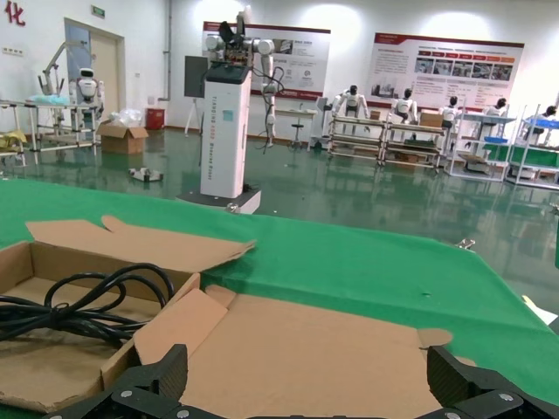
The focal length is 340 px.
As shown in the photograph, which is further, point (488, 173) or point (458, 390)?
point (488, 173)

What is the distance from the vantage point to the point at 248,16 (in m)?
2.652

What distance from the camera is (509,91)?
19.674ft

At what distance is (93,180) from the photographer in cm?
365.8

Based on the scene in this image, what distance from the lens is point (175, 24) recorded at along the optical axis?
661.3cm

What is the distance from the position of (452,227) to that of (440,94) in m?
3.804

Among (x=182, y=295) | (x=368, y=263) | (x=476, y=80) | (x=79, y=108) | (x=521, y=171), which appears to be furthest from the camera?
(x=476, y=80)

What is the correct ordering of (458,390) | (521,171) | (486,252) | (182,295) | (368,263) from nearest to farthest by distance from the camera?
(458,390), (182,295), (368,263), (486,252), (521,171)

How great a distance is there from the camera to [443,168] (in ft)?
20.057

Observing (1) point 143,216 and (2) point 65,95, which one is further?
(2) point 65,95

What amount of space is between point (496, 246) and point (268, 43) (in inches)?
103.82

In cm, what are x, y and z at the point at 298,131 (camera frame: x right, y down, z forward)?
(32.6, -155.0, 661.3)

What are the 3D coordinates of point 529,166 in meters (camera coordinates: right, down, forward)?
(3.926, -0.718, 5.351)

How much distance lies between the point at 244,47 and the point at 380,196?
2473 mm

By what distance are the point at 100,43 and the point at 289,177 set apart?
13.933 ft

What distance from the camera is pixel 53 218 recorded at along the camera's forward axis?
65.7cm

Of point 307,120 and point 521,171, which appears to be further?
point 307,120

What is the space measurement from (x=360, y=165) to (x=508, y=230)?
274.5cm

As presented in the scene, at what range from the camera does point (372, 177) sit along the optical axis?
5.092 meters

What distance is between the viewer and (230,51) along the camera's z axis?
246.5 centimetres

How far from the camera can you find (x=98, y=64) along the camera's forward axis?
19.190ft

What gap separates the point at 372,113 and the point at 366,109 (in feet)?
1.278

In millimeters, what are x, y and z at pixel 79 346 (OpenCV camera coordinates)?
(-212, 142, 354)
